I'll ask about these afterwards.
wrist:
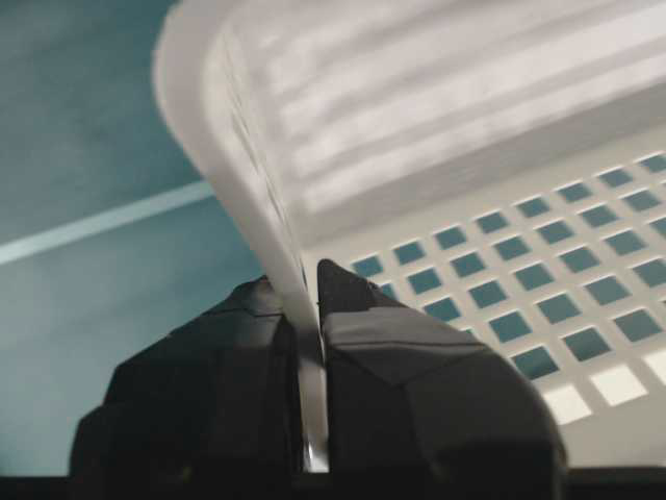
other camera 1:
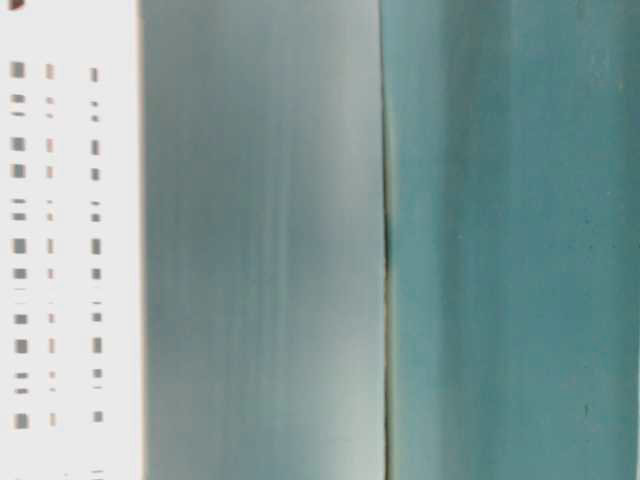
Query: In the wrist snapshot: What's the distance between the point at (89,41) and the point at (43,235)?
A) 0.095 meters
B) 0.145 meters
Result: B) 0.145 meters
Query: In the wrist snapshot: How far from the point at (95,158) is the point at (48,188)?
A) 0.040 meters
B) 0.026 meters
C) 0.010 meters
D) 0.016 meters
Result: A) 0.040 meters
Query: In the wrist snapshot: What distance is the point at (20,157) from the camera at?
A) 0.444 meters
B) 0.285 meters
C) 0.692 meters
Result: A) 0.444 meters
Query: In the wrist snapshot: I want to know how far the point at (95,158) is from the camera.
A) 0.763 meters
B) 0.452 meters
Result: B) 0.452 meters
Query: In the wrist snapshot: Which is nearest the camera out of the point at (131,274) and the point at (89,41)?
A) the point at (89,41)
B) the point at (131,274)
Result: A) the point at (89,41)
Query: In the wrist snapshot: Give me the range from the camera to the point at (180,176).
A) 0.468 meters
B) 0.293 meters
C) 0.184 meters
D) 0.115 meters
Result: A) 0.468 meters
